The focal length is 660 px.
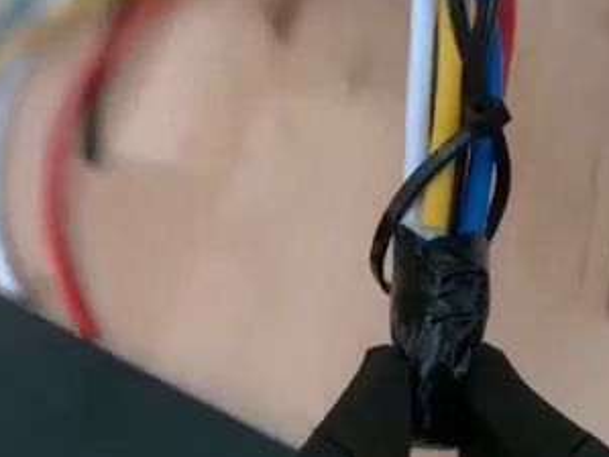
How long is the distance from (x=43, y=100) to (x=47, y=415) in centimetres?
11.6

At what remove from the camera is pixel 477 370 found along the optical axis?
0.305ft

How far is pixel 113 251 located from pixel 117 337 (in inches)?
1.14

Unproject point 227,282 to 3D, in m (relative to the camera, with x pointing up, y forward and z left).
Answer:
(-0.017, 0.203, 0.023)

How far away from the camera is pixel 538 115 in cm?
20.7

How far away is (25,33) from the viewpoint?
267mm

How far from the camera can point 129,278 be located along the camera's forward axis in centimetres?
21.1

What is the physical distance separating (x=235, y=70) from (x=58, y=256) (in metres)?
0.086

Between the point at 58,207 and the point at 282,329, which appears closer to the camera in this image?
the point at 282,329

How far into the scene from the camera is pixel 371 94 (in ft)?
0.733

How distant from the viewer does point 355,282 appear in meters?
0.194

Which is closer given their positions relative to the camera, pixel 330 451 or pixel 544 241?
pixel 330 451

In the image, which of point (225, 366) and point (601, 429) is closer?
point (601, 429)

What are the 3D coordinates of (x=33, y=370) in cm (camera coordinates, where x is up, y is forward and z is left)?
(-4.2, 19.9, 7.8)

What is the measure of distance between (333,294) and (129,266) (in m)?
0.066

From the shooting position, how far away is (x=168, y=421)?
18.3 centimetres

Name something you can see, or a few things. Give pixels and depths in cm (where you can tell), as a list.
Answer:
- thin black ziptie [414,205]: 10.9 cm
- cables [449,82]

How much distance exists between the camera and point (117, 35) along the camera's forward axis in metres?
0.258
